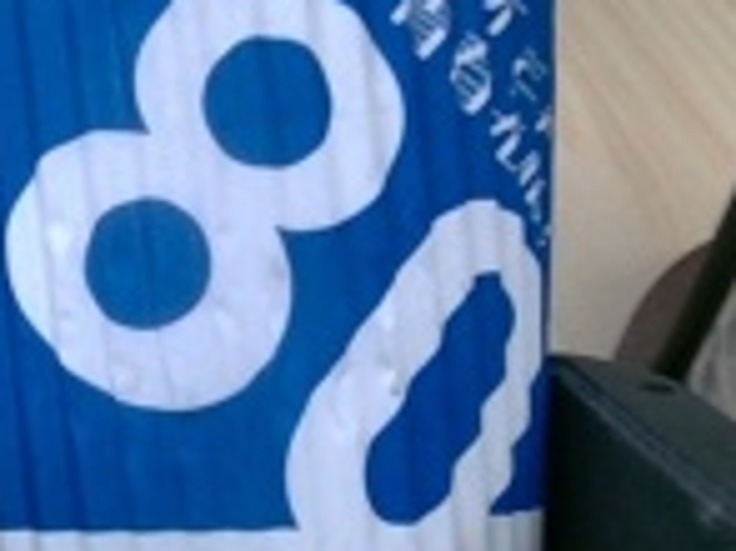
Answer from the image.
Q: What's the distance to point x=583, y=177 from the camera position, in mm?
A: 270 mm
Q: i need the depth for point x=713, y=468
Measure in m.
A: 0.084 m
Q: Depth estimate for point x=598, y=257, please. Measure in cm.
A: 25.6 cm
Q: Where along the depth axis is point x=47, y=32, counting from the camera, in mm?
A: 69 mm
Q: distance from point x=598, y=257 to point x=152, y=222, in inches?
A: 7.7 in
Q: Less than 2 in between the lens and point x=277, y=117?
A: no
